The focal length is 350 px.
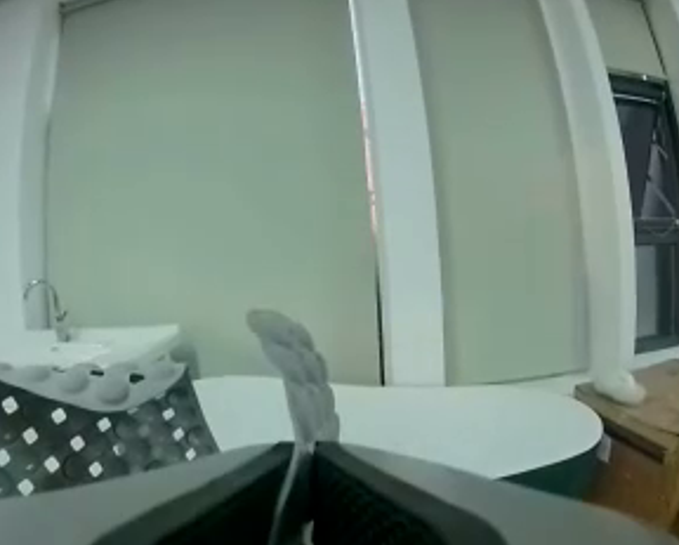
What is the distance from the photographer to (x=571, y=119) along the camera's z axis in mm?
1576

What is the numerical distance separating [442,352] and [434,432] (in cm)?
31.6

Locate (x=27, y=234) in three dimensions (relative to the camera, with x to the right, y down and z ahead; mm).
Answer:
(-1499, -176, 1341)

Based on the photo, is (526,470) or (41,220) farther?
(41,220)

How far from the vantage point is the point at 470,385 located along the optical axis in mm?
1574

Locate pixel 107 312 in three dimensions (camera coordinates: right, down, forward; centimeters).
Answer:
(-109.6, 19.8, 147.9)

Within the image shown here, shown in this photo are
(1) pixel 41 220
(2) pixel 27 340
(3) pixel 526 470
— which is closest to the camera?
(3) pixel 526 470

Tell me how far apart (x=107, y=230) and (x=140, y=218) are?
0.610 feet

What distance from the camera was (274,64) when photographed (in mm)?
1517

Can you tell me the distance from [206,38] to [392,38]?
910 millimetres

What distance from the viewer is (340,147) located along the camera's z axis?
154.4cm

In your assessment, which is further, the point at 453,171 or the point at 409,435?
the point at 453,171

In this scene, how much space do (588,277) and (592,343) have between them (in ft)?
1.060

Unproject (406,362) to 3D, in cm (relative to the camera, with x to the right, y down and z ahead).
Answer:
(26.9, 35.6, 139.6)

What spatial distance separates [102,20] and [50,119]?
2.077ft

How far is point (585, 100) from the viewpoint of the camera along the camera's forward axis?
1472mm

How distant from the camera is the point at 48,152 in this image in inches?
56.97

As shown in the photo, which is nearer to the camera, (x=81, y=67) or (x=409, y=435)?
(x=409, y=435)

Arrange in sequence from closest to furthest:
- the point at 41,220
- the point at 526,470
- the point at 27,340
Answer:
the point at 526,470 → the point at 27,340 → the point at 41,220

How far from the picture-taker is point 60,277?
4.791 ft

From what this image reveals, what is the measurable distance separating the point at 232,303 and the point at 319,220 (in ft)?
1.748

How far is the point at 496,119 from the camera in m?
1.569

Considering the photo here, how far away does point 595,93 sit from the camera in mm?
1411
